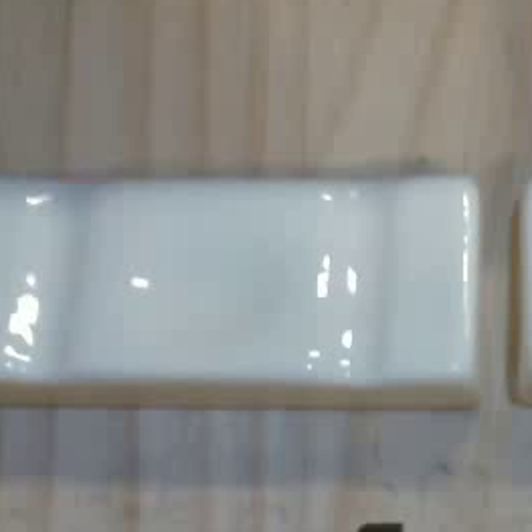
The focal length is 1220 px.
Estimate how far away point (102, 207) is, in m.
0.236
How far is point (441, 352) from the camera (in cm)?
22.4
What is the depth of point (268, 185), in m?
0.237
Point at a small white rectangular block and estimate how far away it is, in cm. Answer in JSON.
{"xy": [219, 290], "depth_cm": 23.0}
